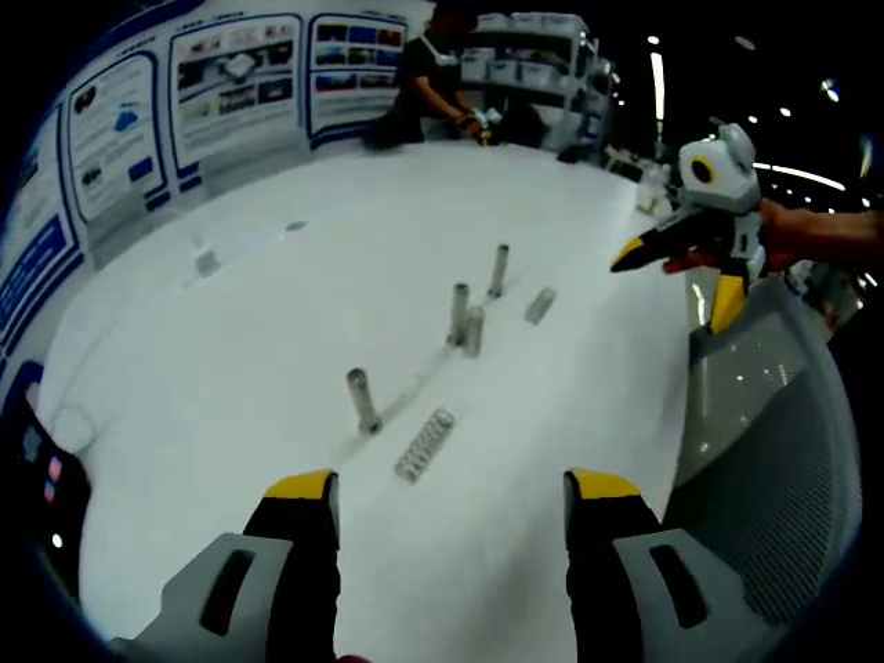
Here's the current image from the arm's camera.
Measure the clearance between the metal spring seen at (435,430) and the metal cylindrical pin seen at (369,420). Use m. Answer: Approx. 0.024 m.
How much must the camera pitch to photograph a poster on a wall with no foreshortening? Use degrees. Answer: Approx. 44 deg.
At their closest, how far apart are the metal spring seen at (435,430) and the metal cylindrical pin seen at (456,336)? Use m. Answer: Approx. 0.066 m.
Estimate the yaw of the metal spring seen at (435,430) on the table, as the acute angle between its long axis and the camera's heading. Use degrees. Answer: Approx. 28 deg.
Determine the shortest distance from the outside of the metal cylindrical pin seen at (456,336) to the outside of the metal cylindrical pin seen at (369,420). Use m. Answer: Approx. 0.093 m.
